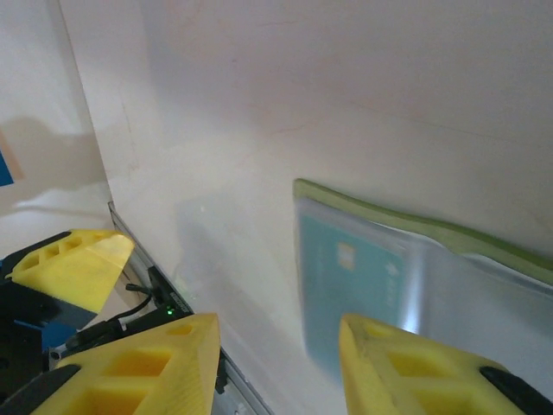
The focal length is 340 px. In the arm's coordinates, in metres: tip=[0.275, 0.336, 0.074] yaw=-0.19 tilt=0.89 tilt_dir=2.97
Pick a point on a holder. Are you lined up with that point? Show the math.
Holder: pixel (433, 229)
Going straight down, the gripper lands at: (397, 256)
Error right in the picture: about 0.009 m
Error up in the picture: about 0.014 m
Picture right, in the arm's axes = (cos(yaw), sin(yaw)) = (cos(-0.19), sin(-0.19)) = (0.982, -0.189)
Picture up, in the arm's axes = (-sin(yaw), cos(yaw)) = (0.189, 0.982)
Move = error right * picture right + error up * picture up = 0.009 * (0.982, -0.189) + 0.014 * (0.189, 0.982) = (0.011, 0.012) m
New position = tip + move = (0.275, 0.336) + (0.011, 0.012) = (0.286, 0.348) m
Distance to move = sqrt(0.011^2 + 0.012^2) = 0.016 m
Lined up (within 0.02 m)? 0.016 < 0.02, so yes
